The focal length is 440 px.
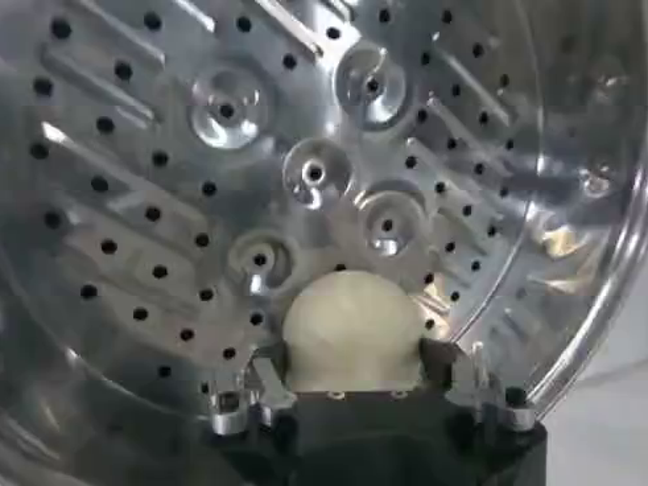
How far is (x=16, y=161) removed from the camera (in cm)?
17.2

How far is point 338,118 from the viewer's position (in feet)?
0.708

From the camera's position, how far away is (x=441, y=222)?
0.821 feet

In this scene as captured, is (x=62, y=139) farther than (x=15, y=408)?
Yes

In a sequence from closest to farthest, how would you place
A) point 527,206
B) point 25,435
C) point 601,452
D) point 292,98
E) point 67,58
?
1. point 25,435
2. point 67,58
3. point 292,98
4. point 527,206
5. point 601,452

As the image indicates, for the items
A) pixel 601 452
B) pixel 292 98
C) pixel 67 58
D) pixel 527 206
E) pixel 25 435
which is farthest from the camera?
pixel 601 452

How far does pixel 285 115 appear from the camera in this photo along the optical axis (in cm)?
20.7

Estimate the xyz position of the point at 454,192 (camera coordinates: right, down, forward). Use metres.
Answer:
(0.075, -0.029, 0.248)

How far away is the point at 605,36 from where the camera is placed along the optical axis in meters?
0.201

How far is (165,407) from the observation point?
21.3cm

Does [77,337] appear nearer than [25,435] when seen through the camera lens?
No

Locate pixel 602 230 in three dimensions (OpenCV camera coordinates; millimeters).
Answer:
(147, -7, 224)

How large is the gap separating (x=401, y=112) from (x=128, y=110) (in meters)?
0.129

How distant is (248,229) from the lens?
0.215m

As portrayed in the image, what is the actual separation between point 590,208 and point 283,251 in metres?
0.167

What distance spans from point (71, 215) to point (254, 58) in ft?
0.338

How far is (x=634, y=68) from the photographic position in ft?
0.637

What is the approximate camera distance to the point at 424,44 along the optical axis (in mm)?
221

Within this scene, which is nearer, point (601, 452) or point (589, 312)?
point (589, 312)

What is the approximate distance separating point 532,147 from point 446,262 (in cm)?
8.4

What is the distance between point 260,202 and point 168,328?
7.5 centimetres

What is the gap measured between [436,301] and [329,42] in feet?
0.506

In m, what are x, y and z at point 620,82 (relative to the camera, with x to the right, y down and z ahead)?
(0.141, -0.076, 0.202)
